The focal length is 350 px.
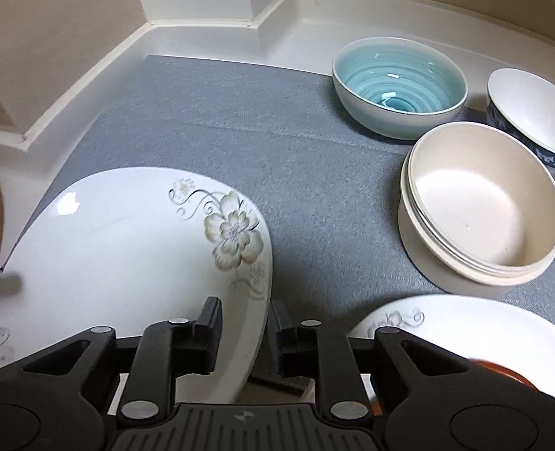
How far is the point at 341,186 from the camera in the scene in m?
0.272

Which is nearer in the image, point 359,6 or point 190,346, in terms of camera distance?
point 190,346

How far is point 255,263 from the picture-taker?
21.0cm

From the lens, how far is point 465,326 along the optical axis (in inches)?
7.19

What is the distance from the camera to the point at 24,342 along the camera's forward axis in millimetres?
196

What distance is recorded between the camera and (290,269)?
0.781 ft

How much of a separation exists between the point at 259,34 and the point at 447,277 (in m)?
0.311

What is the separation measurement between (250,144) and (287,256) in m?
0.112

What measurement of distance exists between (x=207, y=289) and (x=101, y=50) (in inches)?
11.85

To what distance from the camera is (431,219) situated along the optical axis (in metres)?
0.190

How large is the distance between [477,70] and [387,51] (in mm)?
158

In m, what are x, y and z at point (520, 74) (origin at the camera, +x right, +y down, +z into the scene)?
(0.237, -0.142, 0.261)

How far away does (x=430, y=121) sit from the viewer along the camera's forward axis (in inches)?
9.71

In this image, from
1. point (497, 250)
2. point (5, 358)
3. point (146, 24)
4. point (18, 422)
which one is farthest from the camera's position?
point (146, 24)

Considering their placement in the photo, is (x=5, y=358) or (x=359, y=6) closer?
(x=5, y=358)

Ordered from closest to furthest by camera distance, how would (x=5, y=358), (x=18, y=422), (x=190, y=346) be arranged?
1. (x=18, y=422)
2. (x=190, y=346)
3. (x=5, y=358)

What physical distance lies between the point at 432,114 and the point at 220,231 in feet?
0.580

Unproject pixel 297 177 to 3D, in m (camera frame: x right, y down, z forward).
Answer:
(0.016, -0.037, 0.279)

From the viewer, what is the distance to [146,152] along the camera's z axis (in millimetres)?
303

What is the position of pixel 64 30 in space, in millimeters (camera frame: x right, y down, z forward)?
(-209, -198, 272)

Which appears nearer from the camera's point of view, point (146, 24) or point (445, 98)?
point (445, 98)

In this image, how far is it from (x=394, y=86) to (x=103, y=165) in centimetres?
28.5

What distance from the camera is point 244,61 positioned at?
38.0 cm
